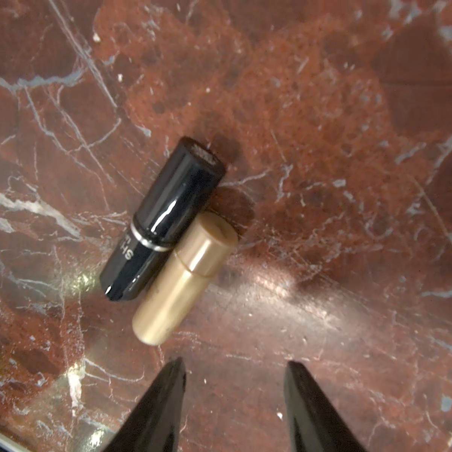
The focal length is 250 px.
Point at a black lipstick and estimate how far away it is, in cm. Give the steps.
Location: (191, 173)
Opposite edges: (137, 210), (180, 238)
Apparent size = sqrt((180 - 137)**2 + (238 - 210)**2) = 51 px
Real size ~ 1.9 cm
Depth = focal length * real size / apparent size = 250 * 1.9 / 51 = 9.3 cm
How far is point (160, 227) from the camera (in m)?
0.098
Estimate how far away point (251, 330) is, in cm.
12.5
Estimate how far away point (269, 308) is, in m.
0.119
